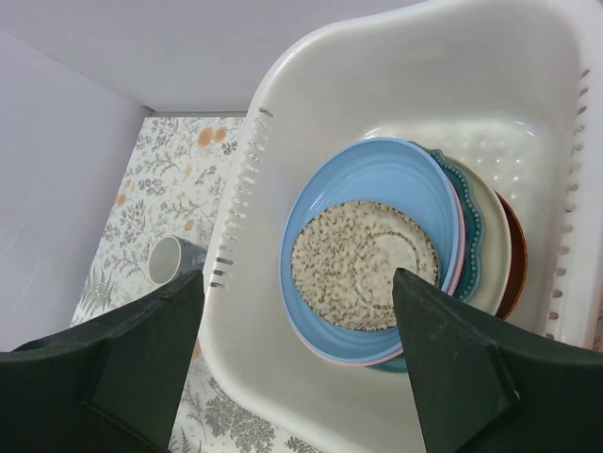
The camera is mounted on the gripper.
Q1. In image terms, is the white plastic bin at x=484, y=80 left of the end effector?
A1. no

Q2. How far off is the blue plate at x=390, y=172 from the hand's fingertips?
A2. 0.216 m

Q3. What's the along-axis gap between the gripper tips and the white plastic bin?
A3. 0.233 m

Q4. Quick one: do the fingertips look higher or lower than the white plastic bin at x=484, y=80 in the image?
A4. lower

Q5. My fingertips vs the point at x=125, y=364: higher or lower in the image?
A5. higher

